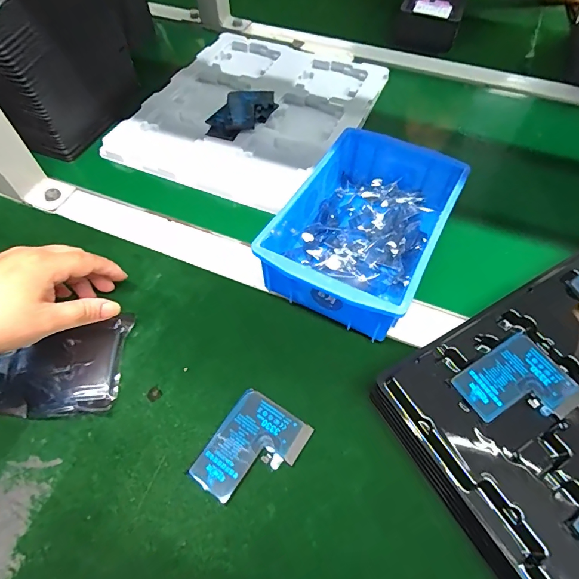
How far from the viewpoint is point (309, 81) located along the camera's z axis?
0.557m

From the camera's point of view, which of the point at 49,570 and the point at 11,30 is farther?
the point at 11,30

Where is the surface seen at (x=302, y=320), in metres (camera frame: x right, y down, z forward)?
(0.012, 0.028, 0.346)

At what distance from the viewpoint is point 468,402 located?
0.262 metres

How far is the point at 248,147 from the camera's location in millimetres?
474

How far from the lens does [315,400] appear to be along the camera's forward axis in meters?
0.303

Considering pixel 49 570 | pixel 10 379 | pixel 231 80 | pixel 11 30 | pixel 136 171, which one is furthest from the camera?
pixel 231 80

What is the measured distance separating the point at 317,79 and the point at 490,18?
0.345 metres

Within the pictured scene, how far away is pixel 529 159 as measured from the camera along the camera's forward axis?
1.544 ft

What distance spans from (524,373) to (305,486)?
176 millimetres

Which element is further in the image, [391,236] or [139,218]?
[139,218]

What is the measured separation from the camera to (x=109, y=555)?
249mm

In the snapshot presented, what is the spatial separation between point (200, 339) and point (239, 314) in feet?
0.137

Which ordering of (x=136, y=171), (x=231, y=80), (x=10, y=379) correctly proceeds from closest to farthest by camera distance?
(x=10, y=379) < (x=136, y=171) < (x=231, y=80)

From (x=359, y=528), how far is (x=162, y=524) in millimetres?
134

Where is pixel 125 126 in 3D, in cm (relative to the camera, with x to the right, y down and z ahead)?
(-21.0, -20.9, 48.7)

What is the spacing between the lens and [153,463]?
10.98 inches

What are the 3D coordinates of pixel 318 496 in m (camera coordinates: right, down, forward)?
(0.020, 0.146, 0.268)

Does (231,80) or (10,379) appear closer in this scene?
(10,379)

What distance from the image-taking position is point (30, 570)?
0.245 m

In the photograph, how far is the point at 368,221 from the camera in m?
0.394

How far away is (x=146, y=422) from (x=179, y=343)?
69 mm

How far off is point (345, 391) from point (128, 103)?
51.5cm
